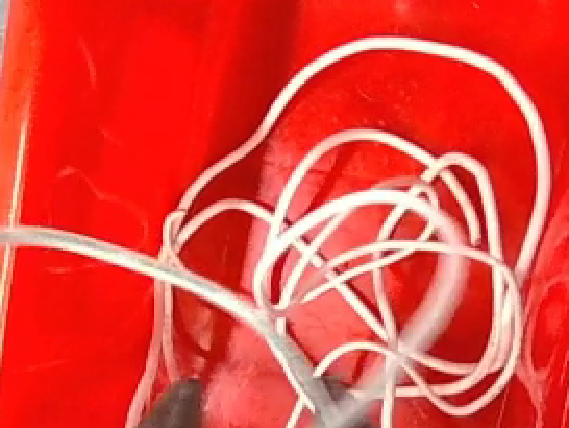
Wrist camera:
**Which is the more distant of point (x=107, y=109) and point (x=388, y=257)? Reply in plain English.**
Farther: point (x=388, y=257)

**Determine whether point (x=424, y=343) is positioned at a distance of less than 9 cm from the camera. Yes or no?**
No

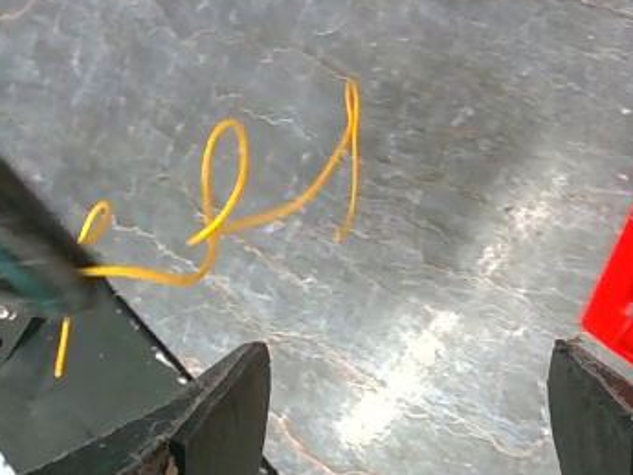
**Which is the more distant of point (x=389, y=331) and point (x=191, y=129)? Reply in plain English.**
Farther: point (x=191, y=129)

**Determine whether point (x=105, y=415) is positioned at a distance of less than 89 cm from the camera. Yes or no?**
Yes

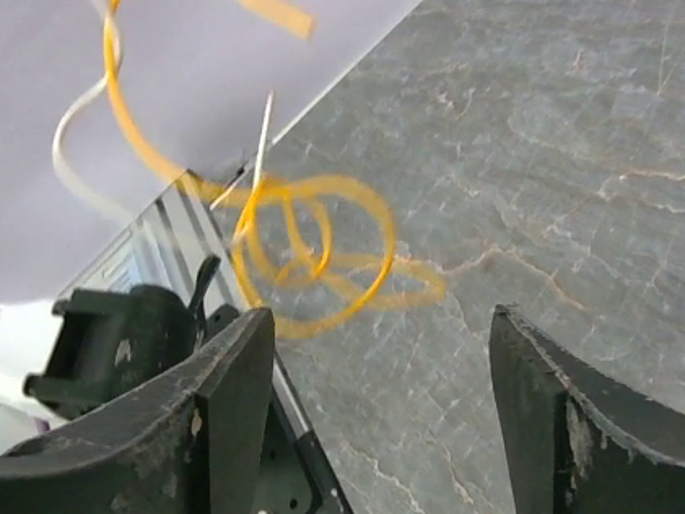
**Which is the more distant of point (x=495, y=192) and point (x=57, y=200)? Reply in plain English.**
Farther: point (x=57, y=200)

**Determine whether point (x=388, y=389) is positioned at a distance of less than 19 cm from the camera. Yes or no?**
No

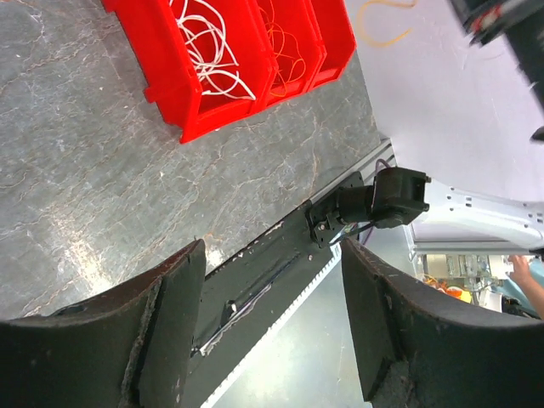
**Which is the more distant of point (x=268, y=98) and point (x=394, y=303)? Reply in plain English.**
Farther: point (x=268, y=98)

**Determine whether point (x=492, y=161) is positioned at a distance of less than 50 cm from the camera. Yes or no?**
No

